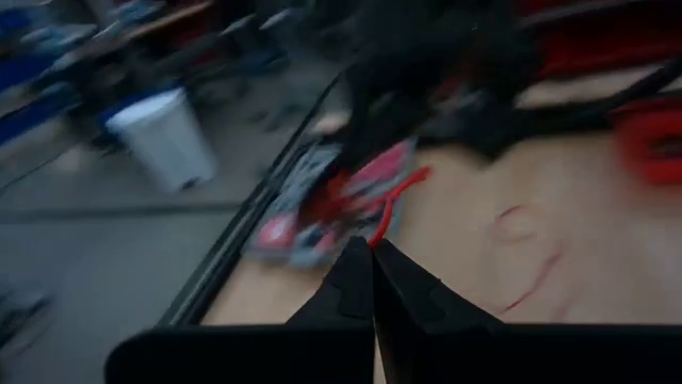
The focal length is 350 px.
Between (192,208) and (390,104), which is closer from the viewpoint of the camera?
(390,104)

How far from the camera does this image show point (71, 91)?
3.11m

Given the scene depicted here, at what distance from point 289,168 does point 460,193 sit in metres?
0.31

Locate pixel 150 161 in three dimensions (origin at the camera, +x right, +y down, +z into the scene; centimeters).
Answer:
(-131.7, -22.8, 234.6)

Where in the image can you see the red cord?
[390, 203]

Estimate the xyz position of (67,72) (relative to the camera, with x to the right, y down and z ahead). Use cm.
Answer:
(-243.6, -108.6, 301.4)

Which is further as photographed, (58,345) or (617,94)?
(58,345)

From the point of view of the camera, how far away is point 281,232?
0.48 meters

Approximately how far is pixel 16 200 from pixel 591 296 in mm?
4564

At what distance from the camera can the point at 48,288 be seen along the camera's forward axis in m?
2.01

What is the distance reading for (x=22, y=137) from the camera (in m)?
3.99

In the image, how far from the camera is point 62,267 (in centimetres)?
214.9

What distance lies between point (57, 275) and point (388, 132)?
263.2 centimetres

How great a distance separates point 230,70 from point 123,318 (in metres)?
2.79

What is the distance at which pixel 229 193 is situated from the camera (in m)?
2.30

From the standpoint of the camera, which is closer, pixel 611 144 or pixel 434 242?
pixel 434 242

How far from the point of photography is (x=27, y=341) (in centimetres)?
169.2

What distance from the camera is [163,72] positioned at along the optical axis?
3.19 metres
